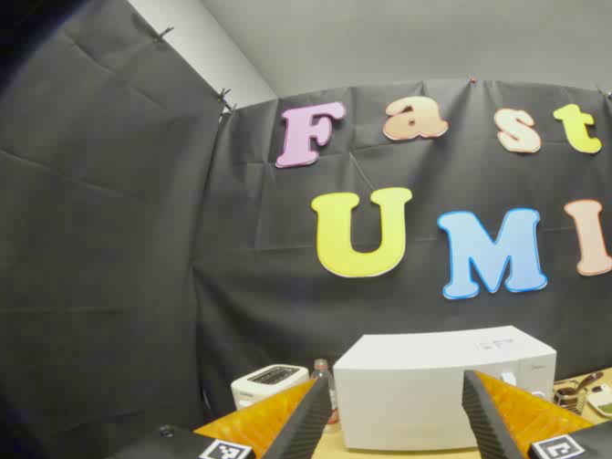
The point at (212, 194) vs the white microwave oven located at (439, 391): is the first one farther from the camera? yep
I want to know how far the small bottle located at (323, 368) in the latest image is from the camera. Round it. The depth at the small bottle located at (323, 368) in the latest image is 0.66 m.
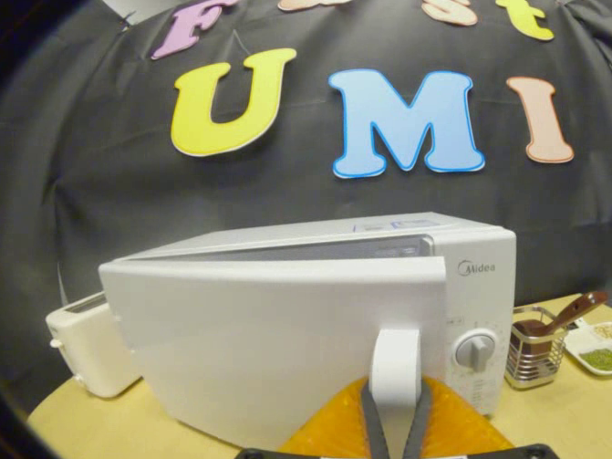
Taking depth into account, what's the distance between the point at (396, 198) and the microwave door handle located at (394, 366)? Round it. The microwave door handle located at (394, 366) lies at a distance from the point at (396, 198) of about 0.57 m.
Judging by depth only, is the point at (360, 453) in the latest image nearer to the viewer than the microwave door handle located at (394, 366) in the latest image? yep
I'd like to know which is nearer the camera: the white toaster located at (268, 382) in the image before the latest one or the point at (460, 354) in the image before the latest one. Of the white toaster located at (268, 382) in the image before the latest one and the point at (460, 354) in the image before the latest one, nearest the camera position is the point at (460, 354) in the image before the latest one.
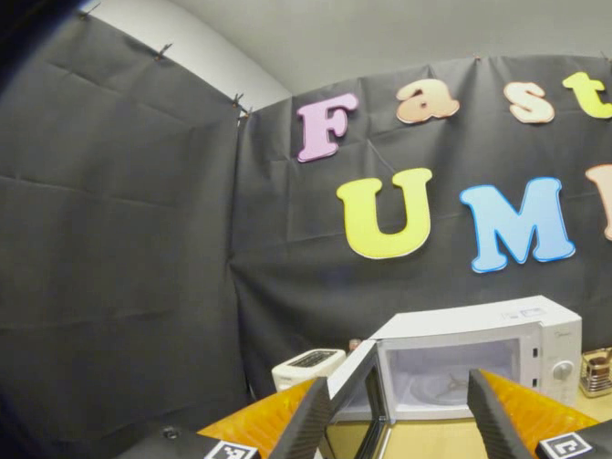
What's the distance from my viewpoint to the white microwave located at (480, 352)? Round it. The white microwave located at (480, 352) is at a depth of 0.52 m.
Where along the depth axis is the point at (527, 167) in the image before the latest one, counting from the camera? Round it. From where the picture was taken, the point at (527, 167) in the image before the latest one is about 0.58 m away.
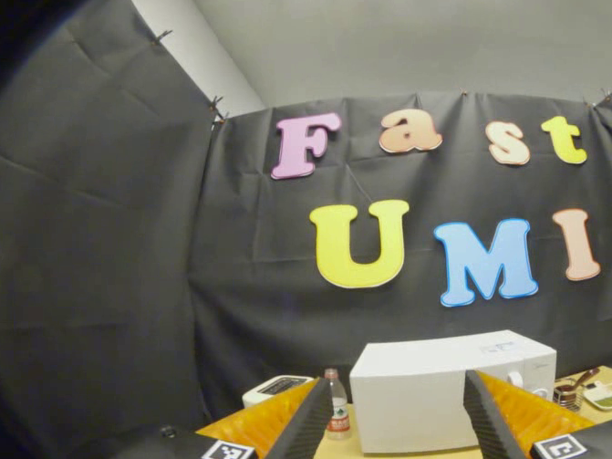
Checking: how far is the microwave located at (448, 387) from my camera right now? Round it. Relative to the camera, the microwave located at (448, 387) sits at a depth of 0.44 m.
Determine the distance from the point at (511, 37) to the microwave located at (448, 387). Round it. Taking depth into account, the point at (511, 37) and the microwave located at (448, 387) are 2.59 m apart.
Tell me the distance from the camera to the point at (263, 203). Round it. The point at (263, 203) sits 1.15 m from the camera.
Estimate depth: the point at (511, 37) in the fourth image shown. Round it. The estimated depth of the point at (511, 37) in the fourth image shown from the camera is 1.37 m.
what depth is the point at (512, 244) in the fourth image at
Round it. Relative to the camera, the point at (512, 244) in the fourth image sits at a depth of 0.84 m.
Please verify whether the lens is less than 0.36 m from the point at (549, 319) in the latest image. nope
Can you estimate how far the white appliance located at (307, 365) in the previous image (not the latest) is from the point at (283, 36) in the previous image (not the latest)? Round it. The point at (283, 36) in the previous image (not the latest) and the white appliance located at (307, 365) in the previous image (not the latest) are 2.64 m apart.
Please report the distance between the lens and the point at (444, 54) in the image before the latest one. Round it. The point at (444, 54) in the image before the latest one is at a depth of 1.94 m.
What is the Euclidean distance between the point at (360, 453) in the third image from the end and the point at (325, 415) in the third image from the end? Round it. Measured in 3D, the distance from the point at (360, 453) in the third image from the end to the point at (325, 415) in the third image from the end is 0.03 m.
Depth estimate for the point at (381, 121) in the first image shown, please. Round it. The distance between the lens and the point at (381, 121) in the first image shown is 1.09 m.
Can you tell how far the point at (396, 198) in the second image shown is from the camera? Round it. Looking through the camera, the point at (396, 198) in the second image shown is about 0.64 m away.
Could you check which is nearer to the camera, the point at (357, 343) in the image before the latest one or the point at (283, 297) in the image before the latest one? Depth-wise, of the point at (357, 343) in the image before the latest one and the point at (283, 297) in the image before the latest one, the nearer is the point at (357, 343) in the image before the latest one.
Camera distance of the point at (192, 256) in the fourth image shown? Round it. The distance between the camera and the point at (192, 256) in the fourth image shown comes out to 1.11 m.
